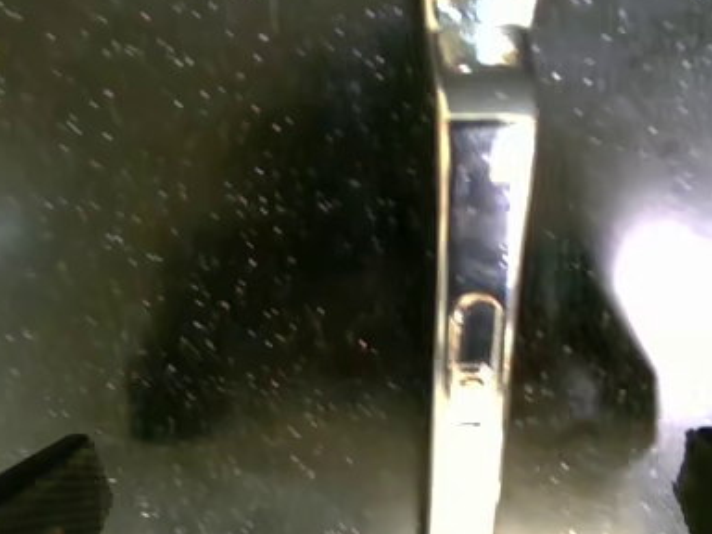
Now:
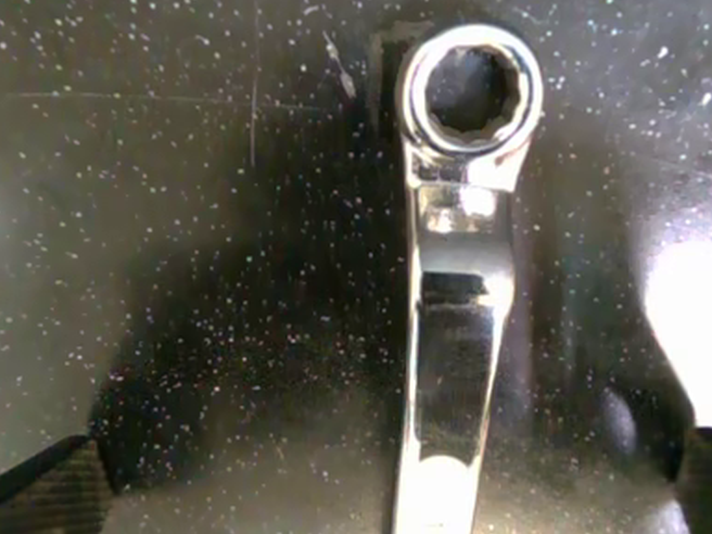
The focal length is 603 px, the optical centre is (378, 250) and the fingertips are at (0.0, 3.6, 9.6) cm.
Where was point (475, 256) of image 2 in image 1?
[499, 89]
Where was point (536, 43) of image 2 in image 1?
out of view
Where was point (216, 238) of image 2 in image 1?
[243, 107]
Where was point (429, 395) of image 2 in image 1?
[462, 228]
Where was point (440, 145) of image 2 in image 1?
out of view
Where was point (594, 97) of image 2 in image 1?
out of view
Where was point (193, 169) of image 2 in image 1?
[217, 40]
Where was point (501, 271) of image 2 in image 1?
[525, 106]
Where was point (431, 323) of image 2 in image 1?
[461, 153]
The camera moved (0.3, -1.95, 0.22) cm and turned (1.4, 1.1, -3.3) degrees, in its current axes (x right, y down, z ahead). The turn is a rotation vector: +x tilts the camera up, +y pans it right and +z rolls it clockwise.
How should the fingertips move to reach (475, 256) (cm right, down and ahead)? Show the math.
Same point in image 1: (499, 89)
Lens distortion: small
Corrected for the turn = (499, 89) rotated by (-1.4, -1.1, 3.3) degrees = (495, 112)
Disparity in y = 112 - 256 = -144 px
Pixels from centre = 112 - 250 = -138 px
Depth = (focal length * move down - pixels from centre * move ahead) / disparity = (603 * (-1.95) - (-138) * 0.22) / (-144) = (-1175.85 - (-30.36)) / (-144) = -1145.49 / (-144) = 8.0 cm
Right of the camera = (x - centre x) * depth / focal length = (475 - 378) * 8.0 / 603 = 1.3 cm
Down from the camera = (y - centre y) * depth / focal length = (256 - 250) * 8.0 / 603 = 0.1 cm
From the fingertips = (right, down, depth) - fingertips = (1.3, 0.1, 8.0) - (0.0, 3.6, 9.6) = (1.3, -3.5, -1.6) cm
Would closing now pinch that exact spot? no
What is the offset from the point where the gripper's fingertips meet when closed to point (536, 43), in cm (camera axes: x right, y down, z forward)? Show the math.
Same point in image 1: out of view, so can't triangulate
Depth: about 8.5 cm
Right of the camera = (x - centre x) * depth / focal length = (536 - 378) * 8.5 / 603 = 2.2 cm
Down from the camera = (y - centre y) * depth / focal length = (43 - 250) * 8.5 / 603 = -2.9 cm
From the fingertips = (right, down, depth) - fingertips = (2.2, -2.9, 8.5) - (0.0, 3.6, 9.6) = (2.2, -6.5, -1.1) cm
Would closing now pinch that exact spot? no
